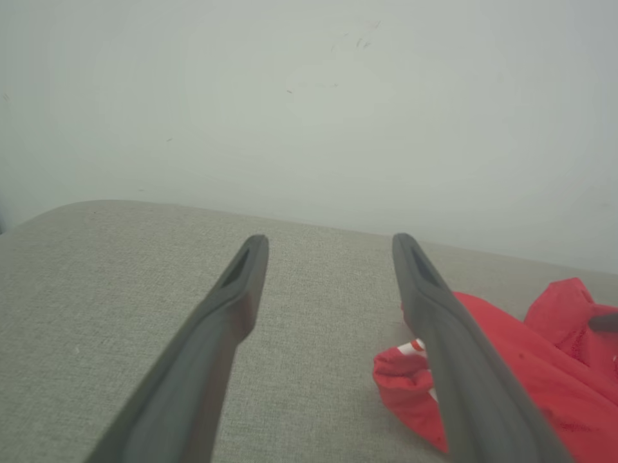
In this image, the depth of the spot at (268, 425) is roughly 8.1 inches.
In this image, the depth of the spot at (598, 248) is roughly 23.7 inches.
In this image, the depth of the spot at (444, 20) is roughly 17.7 inches.
In this image, the depth of the spot at (351, 20) is roughly 18.3 inches.
